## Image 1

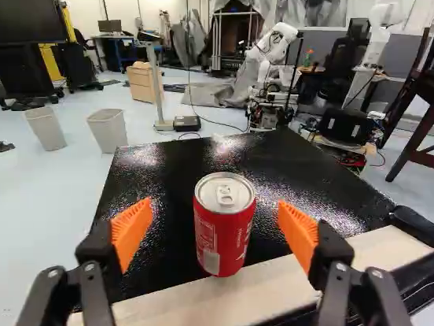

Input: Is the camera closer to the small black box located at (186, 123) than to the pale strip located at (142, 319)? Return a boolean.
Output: False
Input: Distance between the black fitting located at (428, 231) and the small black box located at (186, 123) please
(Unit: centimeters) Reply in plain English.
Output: The small black box located at (186, 123) lies at a distance from the black fitting located at (428, 231) of about 241.9 centimeters.
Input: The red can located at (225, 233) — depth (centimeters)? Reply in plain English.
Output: From the viewpoint of this photo, the red can located at (225, 233) is 16.3 centimeters away.
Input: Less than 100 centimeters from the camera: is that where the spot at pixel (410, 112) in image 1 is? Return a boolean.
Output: False
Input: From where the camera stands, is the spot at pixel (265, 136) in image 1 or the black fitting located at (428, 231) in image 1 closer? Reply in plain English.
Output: Comparing the spot at pixel (265, 136) in image 1 with the black fitting located at (428, 231) in image 1, the nearer to the camera is the black fitting located at (428, 231) in image 1.
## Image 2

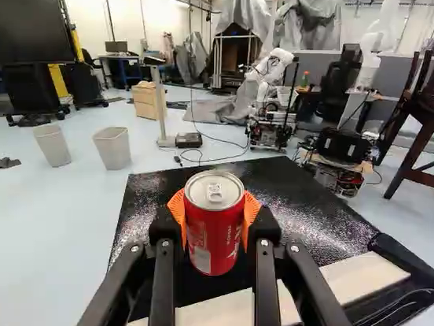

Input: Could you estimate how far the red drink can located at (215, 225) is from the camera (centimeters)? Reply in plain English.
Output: The estimated depth of the red drink can located at (215, 225) from the camera is 16.5 centimeters.
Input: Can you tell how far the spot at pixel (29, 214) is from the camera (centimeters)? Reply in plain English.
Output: The spot at pixel (29, 214) appears at a camera distance of 138.8 centimeters.
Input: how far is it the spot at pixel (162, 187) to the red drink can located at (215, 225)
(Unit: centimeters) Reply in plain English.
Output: Going straight from the spot at pixel (162, 187) to the red drink can located at (215, 225) covers 30.9 centimeters.
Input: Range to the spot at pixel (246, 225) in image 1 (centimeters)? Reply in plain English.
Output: The scene depth at the spot at pixel (246, 225) in image 1 is 16.7 centimeters.
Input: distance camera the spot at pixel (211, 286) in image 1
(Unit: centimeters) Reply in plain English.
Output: The camera is separated from the spot at pixel (211, 286) in image 1 by 19.8 centimeters.
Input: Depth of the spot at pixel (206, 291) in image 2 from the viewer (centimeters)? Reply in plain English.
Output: Seen from the camera, the spot at pixel (206, 291) in image 2 lies at a depth of 25.4 centimeters.
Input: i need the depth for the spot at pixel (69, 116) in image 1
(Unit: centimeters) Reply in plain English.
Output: From the lens, the spot at pixel (69, 116) in image 1 is about 282.1 centimeters away.
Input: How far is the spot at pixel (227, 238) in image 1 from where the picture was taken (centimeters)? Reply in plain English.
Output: Looking through the camera, the spot at pixel (227, 238) in image 1 is about 16.6 centimeters away.
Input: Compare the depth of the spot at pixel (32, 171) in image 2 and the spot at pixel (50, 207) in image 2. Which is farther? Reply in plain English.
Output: Comparing how far the spot at pixel (32, 171) in image 2 and the spot at pixel (50, 207) in image 2 are from the camera, the farther is the spot at pixel (32, 171) in image 2.
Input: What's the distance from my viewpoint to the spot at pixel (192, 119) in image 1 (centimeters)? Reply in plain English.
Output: Along the camera's viewing axis, the spot at pixel (192, 119) in image 1 is 257.6 centimeters out.
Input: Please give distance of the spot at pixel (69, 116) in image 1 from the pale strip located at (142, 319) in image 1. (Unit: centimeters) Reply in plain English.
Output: The spot at pixel (69, 116) in image 1 and the pale strip located at (142, 319) in image 1 sit about 352.0 centimeters from each other.
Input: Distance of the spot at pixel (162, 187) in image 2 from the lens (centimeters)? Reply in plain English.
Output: The distance between the lens and the spot at pixel (162, 187) in image 2 is 44.6 centimeters.
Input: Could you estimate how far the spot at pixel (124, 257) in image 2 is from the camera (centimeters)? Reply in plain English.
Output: The distance from the camera to the spot at pixel (124, 257) in image 2 is 11.4 centimeters.
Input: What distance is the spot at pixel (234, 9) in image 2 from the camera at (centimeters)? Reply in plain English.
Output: The spot at pixel (234, 9) in image 2 has a depth from the camera of 408.7 centimeters.
